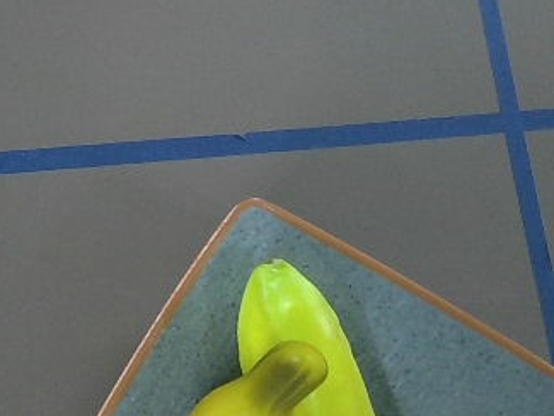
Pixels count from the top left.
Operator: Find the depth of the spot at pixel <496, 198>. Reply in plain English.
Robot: The spot at pixel <496, 198> lies at roughly 38.3 cm from the camera.
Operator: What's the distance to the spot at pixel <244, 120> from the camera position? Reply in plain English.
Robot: The spot at pixel <244, 120> lies at roughly 36.0 cm from the camera.
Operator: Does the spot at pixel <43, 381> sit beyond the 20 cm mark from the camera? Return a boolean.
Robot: True
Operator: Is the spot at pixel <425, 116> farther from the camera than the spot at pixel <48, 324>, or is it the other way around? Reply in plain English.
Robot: Between the spot at pixel <425, 116> and the spot at pixel <48, 324>, the more distant from the lens is the spot at pixel <425, 116>.
